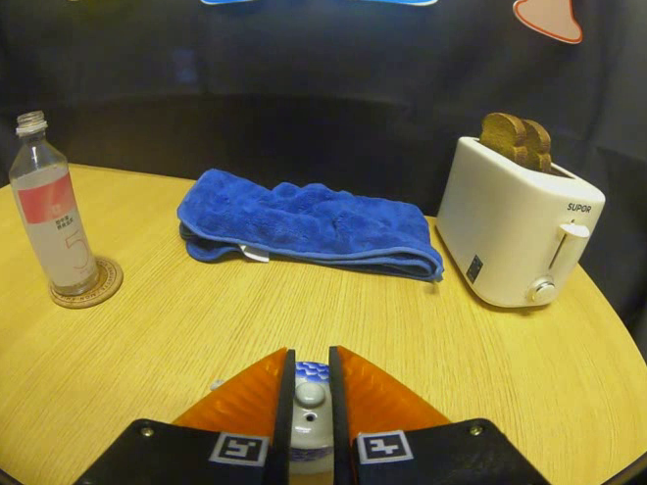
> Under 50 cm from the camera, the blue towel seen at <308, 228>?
yes
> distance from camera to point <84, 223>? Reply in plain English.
Relative to the camera, point <84, 223> sits at a depth of 36.9 cm.
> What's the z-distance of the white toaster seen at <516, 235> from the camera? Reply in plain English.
The range from the camera to the white toaster seen at <516, 235> is 26.3 cm.
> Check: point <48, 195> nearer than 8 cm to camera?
no
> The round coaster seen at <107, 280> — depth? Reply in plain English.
Looking through the camera, the round coaster seen at <107, 280> is about 27.8 cm away.
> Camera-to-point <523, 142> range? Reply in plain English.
Point <523, 142> is at a depth of 28.5 cm.
